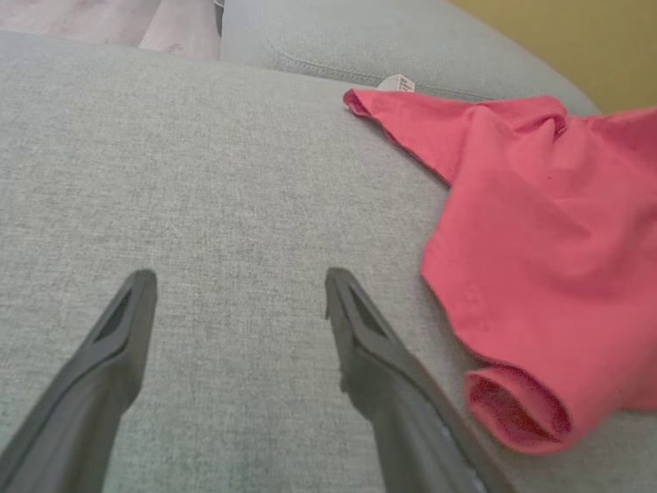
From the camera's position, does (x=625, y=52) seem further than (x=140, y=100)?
Yes

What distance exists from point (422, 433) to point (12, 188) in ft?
0.572

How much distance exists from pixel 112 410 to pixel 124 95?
22.2 cm

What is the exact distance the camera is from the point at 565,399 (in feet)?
0.470

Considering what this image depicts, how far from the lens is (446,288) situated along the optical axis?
178 millimetres

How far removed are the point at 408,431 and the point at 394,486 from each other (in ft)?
0.037

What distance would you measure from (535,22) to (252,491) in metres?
1.081

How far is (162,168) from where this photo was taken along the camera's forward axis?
19.2cm

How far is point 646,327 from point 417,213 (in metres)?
0.097

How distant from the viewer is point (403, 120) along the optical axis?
0.304 meters

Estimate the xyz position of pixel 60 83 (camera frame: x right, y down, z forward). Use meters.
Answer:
(-0.160, -0.099, 0.231)

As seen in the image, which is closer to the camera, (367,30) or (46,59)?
(46,59)

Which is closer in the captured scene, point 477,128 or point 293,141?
point 293,141

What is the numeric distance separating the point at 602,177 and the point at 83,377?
0.332 metres

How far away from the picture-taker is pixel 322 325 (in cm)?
15.5

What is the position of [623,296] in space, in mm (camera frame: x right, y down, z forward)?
(126, 22, 210)

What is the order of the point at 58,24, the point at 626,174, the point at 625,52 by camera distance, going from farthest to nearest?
the point at 58,24, the point at 625,52, the point at 626,174

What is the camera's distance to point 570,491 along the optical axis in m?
0.146

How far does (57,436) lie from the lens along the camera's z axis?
0.057 m

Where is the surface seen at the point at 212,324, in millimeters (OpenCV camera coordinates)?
(-39, 27, 141)

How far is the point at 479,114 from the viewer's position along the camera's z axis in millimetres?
315

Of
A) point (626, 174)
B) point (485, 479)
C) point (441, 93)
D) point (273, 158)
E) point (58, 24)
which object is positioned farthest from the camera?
point (58, 24)

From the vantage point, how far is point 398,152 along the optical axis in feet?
0.887
